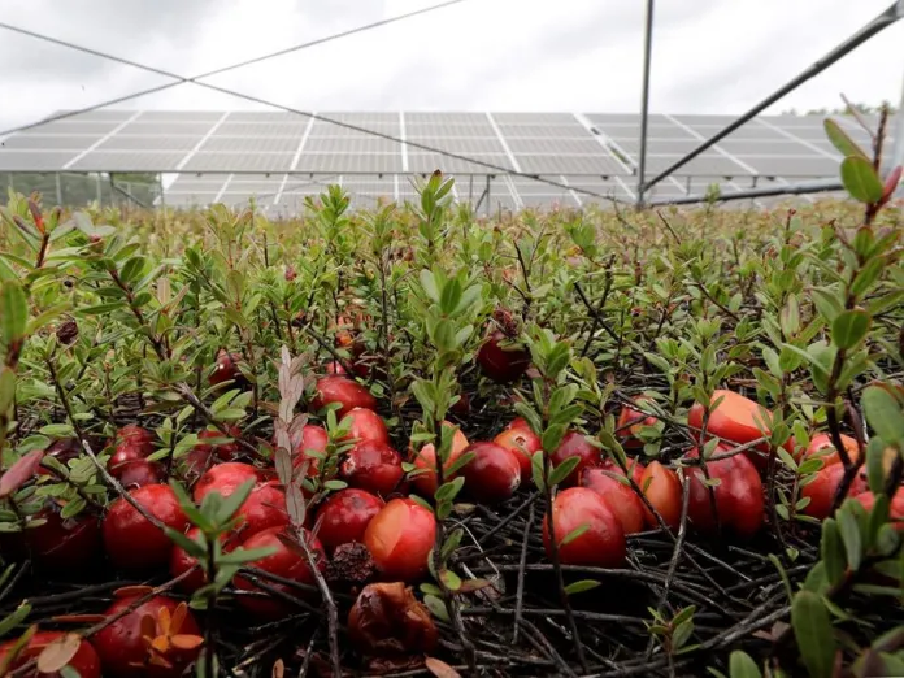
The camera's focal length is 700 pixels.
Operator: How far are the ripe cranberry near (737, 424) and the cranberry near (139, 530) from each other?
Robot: 4.7 inches
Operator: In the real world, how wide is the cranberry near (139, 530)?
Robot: 0.6 inches wide.
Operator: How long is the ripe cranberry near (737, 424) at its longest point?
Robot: It comes to about 0.9 inches.
